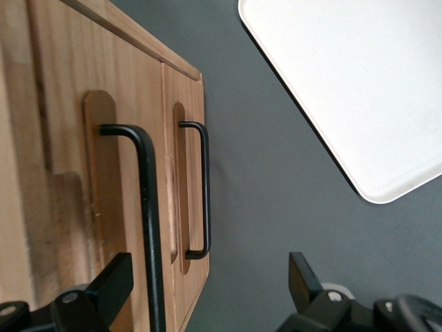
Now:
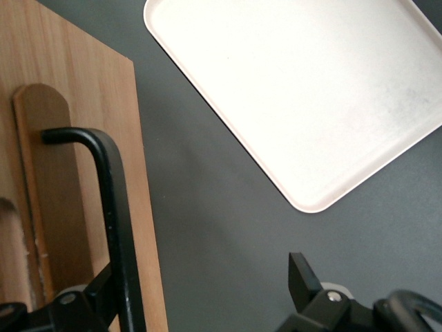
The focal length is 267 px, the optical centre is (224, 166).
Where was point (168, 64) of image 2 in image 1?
[256, 53]
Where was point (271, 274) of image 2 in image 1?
[330, 255]
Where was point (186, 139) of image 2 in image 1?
[265, 125]
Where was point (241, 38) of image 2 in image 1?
[331, 34]
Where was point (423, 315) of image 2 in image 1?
on the gripper
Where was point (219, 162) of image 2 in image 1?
[295, 150]
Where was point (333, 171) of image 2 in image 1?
[403, 168]
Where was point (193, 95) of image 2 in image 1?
[277, 84]
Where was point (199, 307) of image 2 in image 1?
[258, 280]
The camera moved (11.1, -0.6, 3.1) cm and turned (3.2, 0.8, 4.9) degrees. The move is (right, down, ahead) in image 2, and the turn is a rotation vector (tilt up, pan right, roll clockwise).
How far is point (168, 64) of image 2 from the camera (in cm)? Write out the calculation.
In image 1: (256, 53)
Lens distortion: small
Corrected for the turn = (256, 53) rotated by (-3.2, -0.8, -4.9) degrees = (243, 68)
Parallax in x = 243 - 168 = 75 px
Pixels from centre = 243 - 224 = 19 px
Depth = (focal length * move right - pixels from centre * move ahead) / parallax = (267 * 11.1 - 19 * 3.1) / 75 = (2963.7 - 58.9) / 75 = 2904.8 / 75 = 38.7 cm
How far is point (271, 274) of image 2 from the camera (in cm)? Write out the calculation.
In image 1: (330, 255)
Lens distortion: small
Corrected for the turn = (330, 255) rotated by (-3.2, -0.8, -4.9) degrees = (336, 262)
Parallax in x = 336 - 271 = 65 px
Pixels from centre = 336 - 224 = 112 px
Depth = (focal length * move right - pixels from centre * move ahead) / parallax = (267 * 11.1 - 112 * 3.1) / 65 = (2963.7 - 347.2) / 65 = 2616.5 / 65 = 40.3 cm
